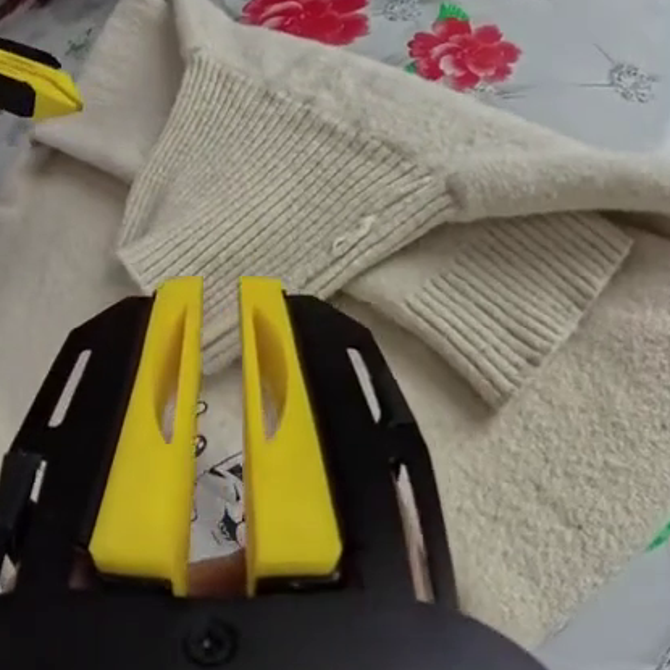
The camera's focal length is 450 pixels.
Input: Say the depth of the surface at (226,268). Answer in inches. Digits only.
Output: 8.8
Input: Camera distance of the surface at (278,259) in inches? Digits only.
Output: 8.8
Input: Quick one: depth of the surface at (343,33) in inches? Digits only.
Output: 12.3
